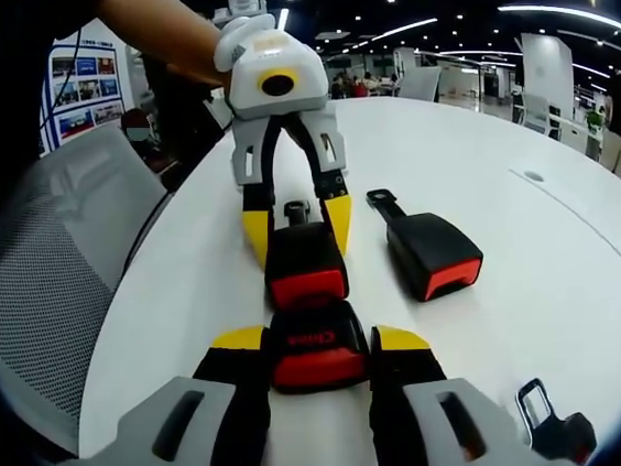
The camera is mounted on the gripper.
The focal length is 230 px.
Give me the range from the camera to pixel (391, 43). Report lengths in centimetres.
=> 449 centimetres
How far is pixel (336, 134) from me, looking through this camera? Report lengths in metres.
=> 0.19 metres
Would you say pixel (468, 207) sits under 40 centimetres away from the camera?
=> yes
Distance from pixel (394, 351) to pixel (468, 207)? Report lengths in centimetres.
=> 21 centimetres
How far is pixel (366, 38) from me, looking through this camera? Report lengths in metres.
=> 4.61 metres
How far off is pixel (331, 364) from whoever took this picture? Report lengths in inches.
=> 4 inches
